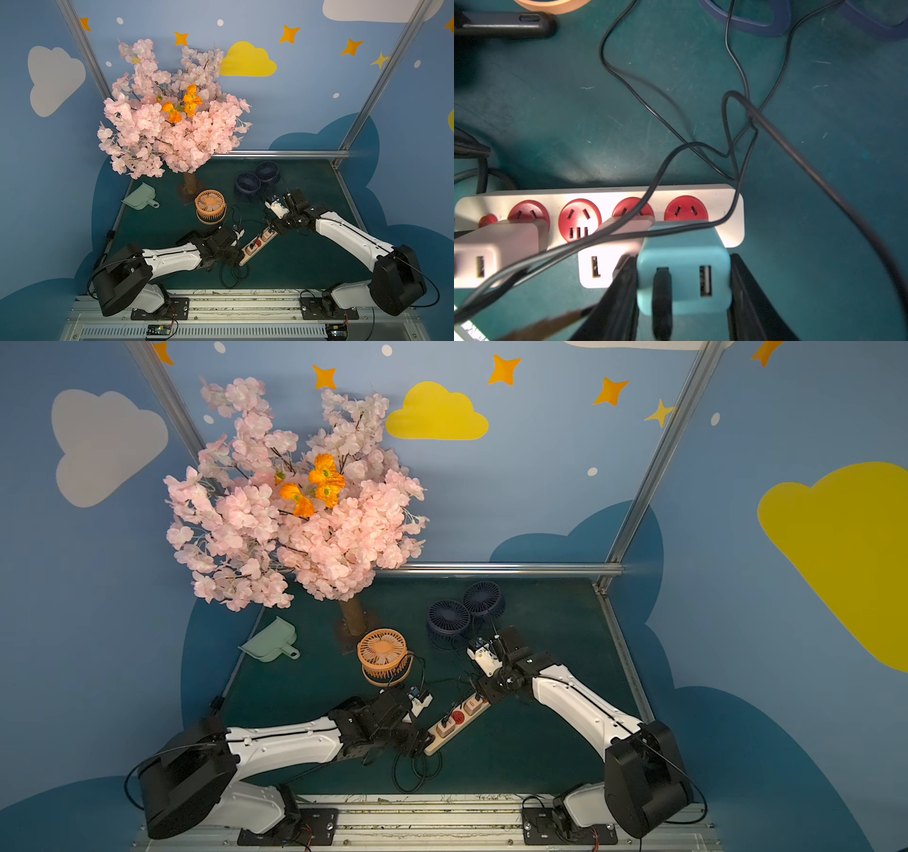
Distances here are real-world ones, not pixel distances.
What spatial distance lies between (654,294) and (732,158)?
0.472 ft

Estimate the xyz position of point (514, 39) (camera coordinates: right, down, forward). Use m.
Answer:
(-0.176, -0.129, 0.191)

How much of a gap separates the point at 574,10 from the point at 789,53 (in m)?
0.226

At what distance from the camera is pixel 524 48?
19.4cm

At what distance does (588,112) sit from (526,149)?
7.4 centimetres

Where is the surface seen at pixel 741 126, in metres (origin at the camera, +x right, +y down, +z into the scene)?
(0.059, -0.041, 0.190)

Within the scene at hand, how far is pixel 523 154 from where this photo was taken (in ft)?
0.641

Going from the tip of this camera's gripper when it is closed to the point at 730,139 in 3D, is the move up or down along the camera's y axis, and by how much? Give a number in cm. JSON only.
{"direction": "up", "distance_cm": 7.6}

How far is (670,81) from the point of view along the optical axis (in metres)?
0.191

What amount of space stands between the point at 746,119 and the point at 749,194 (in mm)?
69

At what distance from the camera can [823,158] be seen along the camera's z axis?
18.8 centimetres

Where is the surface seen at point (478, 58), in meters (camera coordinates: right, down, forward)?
(-0.219, -0.112, 0.195)

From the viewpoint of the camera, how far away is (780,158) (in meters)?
0.189

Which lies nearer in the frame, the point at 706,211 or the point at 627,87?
the point at 706,211

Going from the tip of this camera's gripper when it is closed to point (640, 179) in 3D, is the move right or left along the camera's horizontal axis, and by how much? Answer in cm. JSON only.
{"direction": "left", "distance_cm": 4.3}

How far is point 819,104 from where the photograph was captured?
0.616ft

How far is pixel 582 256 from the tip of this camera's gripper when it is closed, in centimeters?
6.3

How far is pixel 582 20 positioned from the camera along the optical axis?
7.58 inches

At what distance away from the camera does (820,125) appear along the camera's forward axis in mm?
188

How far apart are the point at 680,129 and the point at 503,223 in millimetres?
163

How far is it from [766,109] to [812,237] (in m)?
0.123

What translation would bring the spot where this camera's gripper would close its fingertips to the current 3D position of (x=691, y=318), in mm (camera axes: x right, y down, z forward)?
(8, 89, 98)

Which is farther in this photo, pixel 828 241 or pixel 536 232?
pixel 828 241

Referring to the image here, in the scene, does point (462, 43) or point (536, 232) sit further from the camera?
point (462, 43)

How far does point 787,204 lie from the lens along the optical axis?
19.0cm
